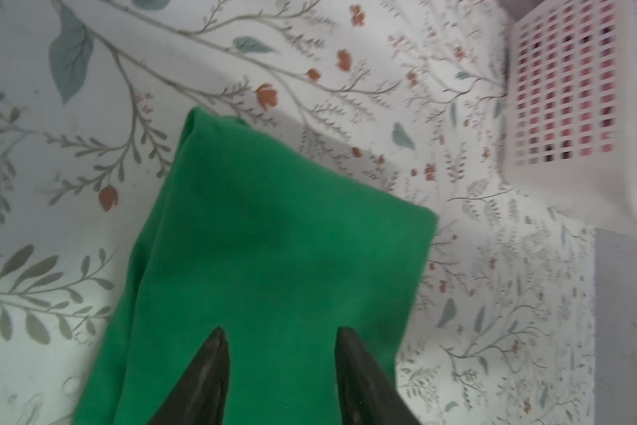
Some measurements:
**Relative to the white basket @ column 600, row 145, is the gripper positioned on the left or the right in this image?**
Left

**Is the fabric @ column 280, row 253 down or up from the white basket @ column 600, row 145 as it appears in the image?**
Down

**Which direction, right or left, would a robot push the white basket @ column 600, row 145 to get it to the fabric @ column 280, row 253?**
Left

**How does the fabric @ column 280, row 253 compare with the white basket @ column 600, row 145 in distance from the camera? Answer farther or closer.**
Closer

